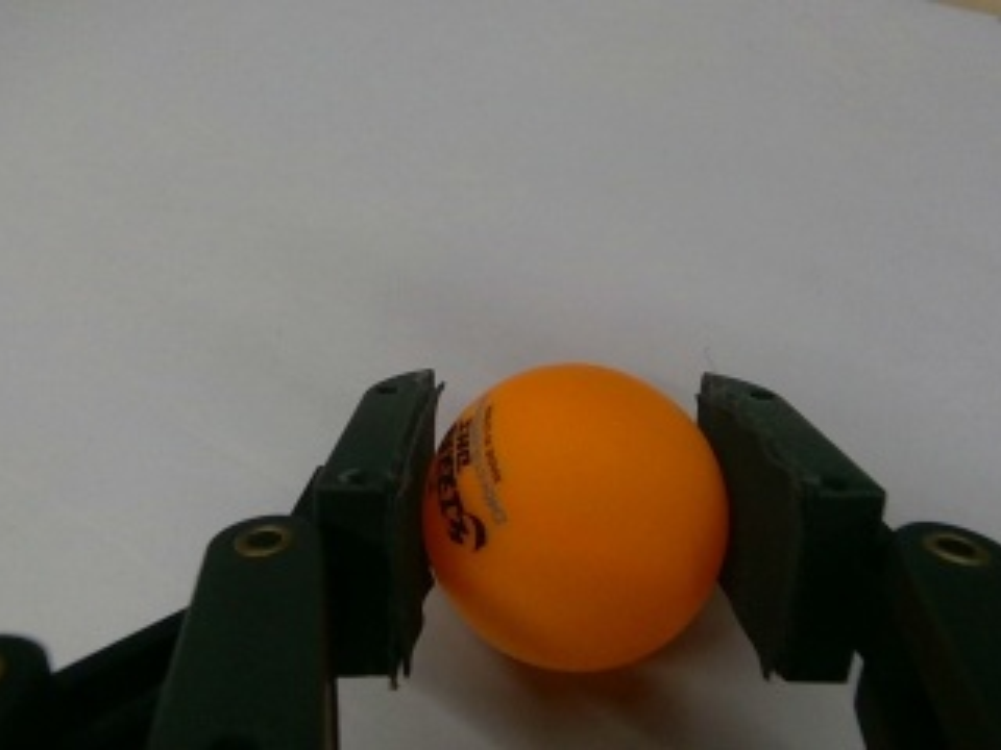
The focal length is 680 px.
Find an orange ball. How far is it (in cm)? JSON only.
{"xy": [577, 492], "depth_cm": 6.7}
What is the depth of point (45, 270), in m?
0.151
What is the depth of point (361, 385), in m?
0.130
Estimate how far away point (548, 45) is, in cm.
19.2
